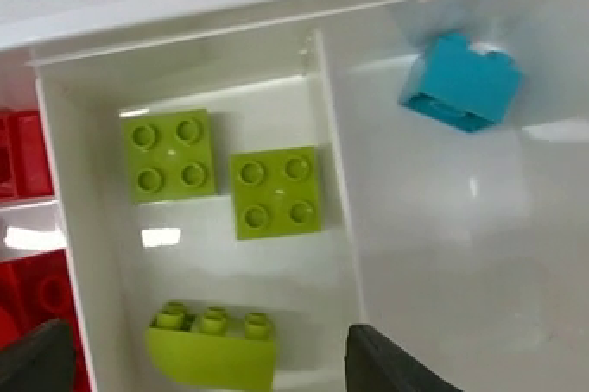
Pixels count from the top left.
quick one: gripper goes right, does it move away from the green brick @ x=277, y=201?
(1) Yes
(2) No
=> 2
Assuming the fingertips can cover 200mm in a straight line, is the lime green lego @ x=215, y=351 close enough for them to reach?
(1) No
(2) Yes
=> 2
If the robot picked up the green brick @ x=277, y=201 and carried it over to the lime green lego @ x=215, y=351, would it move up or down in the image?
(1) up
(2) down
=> 2
